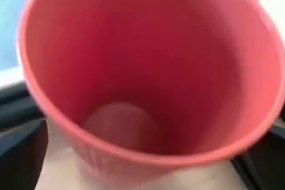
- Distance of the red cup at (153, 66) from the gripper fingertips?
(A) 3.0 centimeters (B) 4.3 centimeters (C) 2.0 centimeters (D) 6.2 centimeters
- (B) 4.3 centimeters
